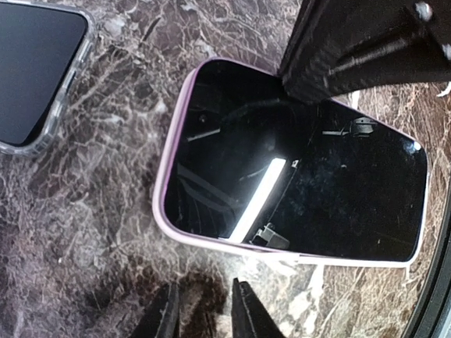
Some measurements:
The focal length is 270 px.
To point right at the phone located at column 23, row 49, the image-frame shift for the gripper is up.
To center on the phone located at column 23, row 49, the arm must translate left.
Depth-wise, along the approach, the phone located at column 23, row 49 lies in front of the fingers by 48 millimeters.
